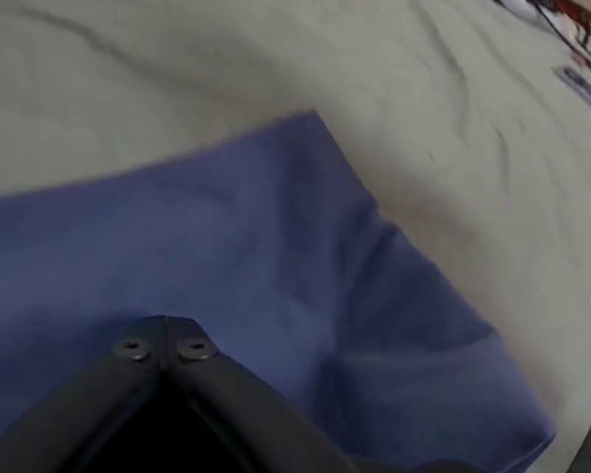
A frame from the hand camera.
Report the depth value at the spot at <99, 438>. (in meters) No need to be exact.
approximately 0.07 meters

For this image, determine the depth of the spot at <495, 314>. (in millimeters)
approximately 214 millimeters

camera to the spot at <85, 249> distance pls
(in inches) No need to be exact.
approximately 6 inches

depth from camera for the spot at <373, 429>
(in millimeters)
approximately 144 millimeters

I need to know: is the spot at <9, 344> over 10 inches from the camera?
no

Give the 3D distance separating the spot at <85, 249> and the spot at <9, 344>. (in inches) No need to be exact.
approximately 2 inches

